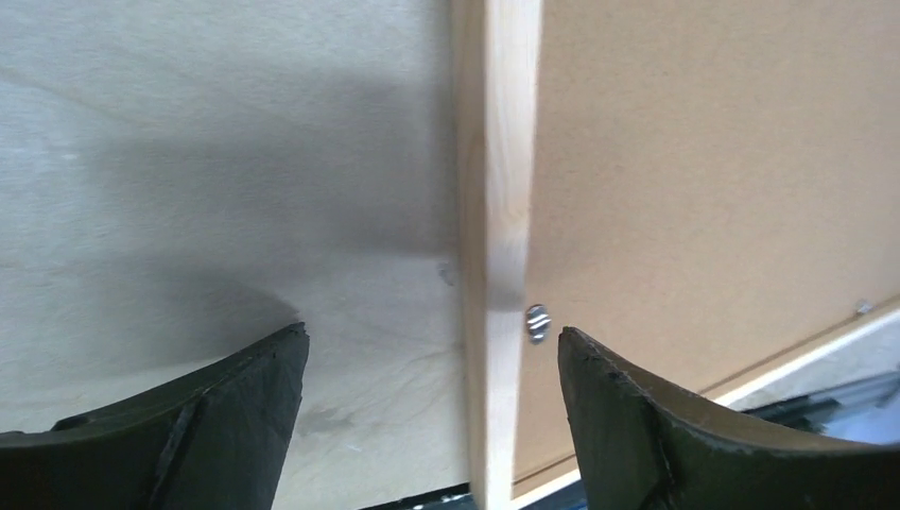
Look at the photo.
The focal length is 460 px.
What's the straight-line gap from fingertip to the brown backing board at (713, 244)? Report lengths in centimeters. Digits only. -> 15.0
